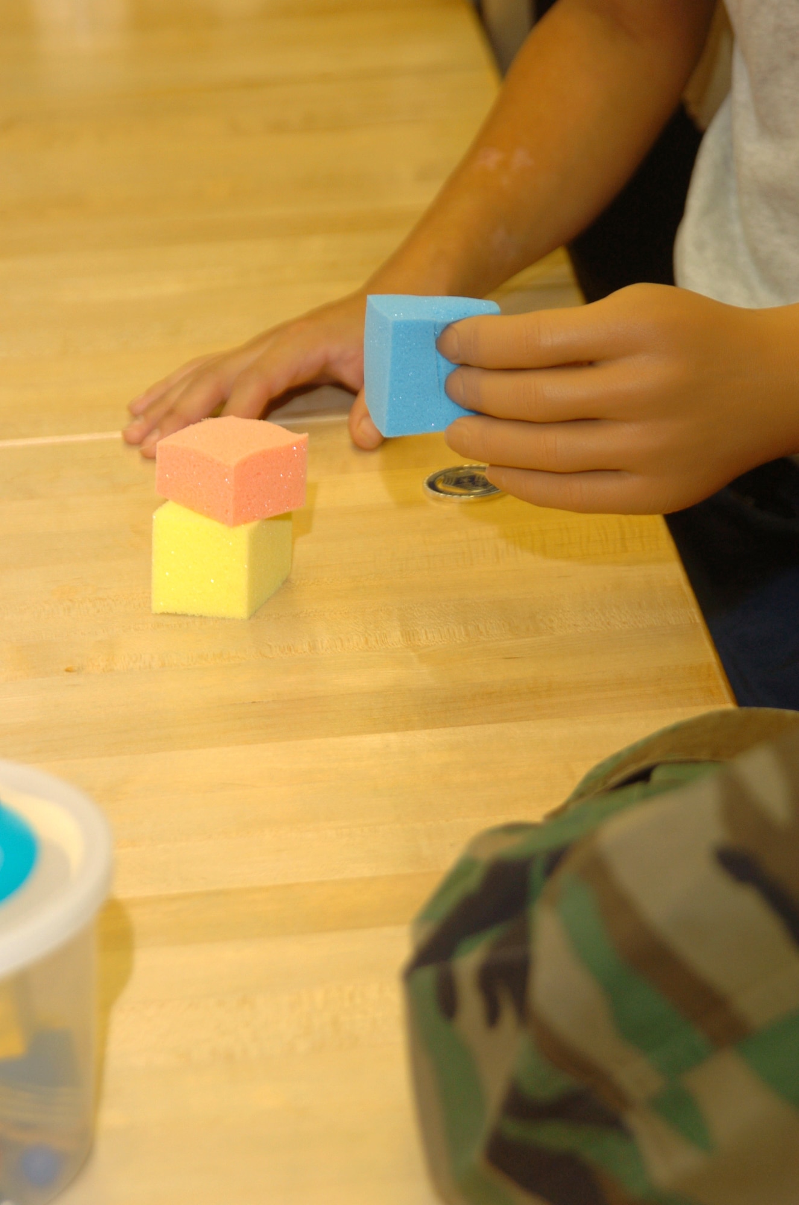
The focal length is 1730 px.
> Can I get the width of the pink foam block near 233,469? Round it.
Around 4 centimetres
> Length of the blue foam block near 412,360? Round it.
Around 5 centimetres
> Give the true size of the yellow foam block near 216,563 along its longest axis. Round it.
Around 6 centimetres
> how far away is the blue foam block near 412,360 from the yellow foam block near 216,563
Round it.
Around 11 centimetres
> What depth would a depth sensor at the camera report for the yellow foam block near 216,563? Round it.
Around 70 centimetres
